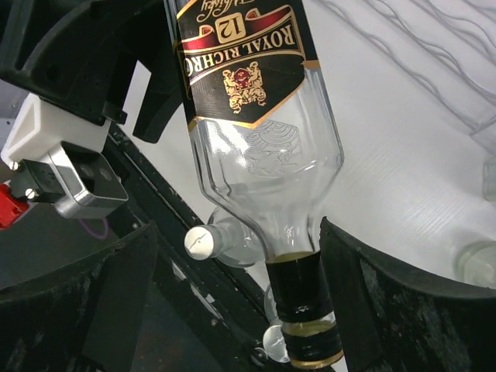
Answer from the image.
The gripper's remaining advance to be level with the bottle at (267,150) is 1.9 cm.
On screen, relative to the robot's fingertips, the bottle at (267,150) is higher.
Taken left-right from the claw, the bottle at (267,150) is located 1.4 cm to the right.
